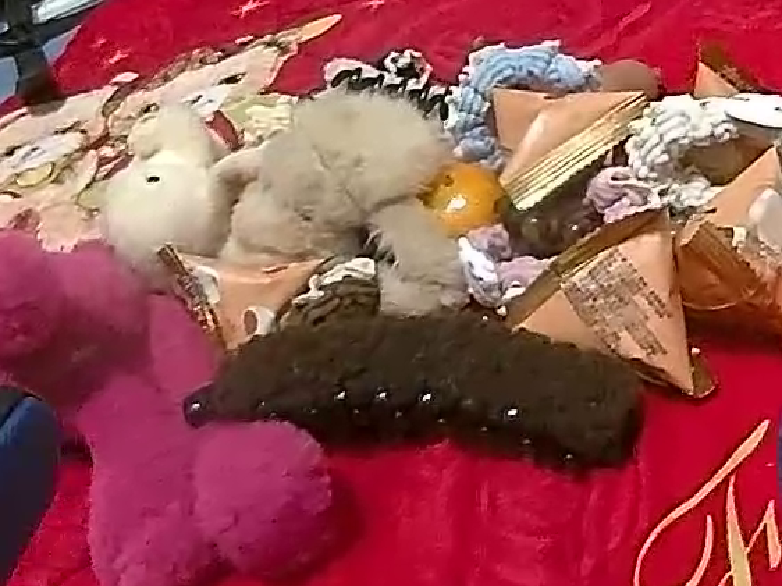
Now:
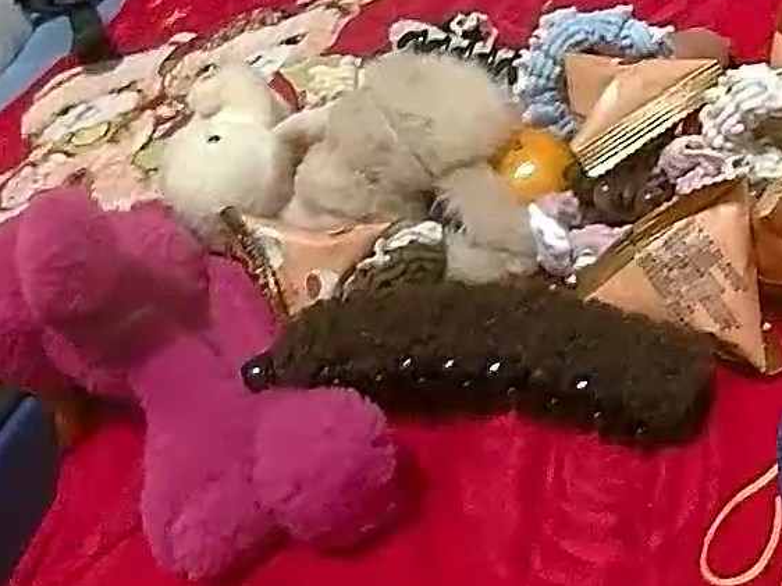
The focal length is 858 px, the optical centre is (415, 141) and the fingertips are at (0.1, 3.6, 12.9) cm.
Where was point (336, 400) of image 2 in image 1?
[274, 433]
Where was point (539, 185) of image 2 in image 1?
[469, 219]
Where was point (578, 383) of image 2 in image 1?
[507, 412]
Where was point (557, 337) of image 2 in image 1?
[486, 367]
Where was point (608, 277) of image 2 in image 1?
[536, 307]
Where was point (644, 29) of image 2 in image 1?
[572, 64]
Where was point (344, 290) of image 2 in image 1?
[279, 326]
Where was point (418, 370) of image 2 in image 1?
[351, 403]
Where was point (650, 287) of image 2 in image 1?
[575, 316]
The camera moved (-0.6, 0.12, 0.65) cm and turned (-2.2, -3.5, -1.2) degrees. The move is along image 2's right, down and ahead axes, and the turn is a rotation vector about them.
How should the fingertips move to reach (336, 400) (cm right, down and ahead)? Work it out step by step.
Same point in image 1: (274, 433)
Lens distortion: too large to triangulate
Depth by eye ≈ 21.5 cm
Right of the camera ≈ -2.1 cm
Down from the camera ≈ 6.7 cm
Offset = (right, down, depth) − fingertips = (-2.1, 6.7, 21.5) − (0.1, 3.6, 12.9) = (-2.2, 3.1, 8.6) cm
Would closing now pinch that exact spot? no
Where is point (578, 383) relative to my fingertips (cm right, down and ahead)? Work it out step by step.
Same point in image 1: (507, 412)
Lens distortion: too large to triangulate
Depth by eye ≈ 21.2 cm
Right of the camera ≈ 4.2 cm
Down from the camera ≈ 6.2 cm
Offset = (right, down, depth) − fingertips = (4.2, 6.2, 21.2) − (0.1, 3.6, 12.9) = (4.1, 2.6, 8.3) cm
Would closing now pinch that exact spot? no
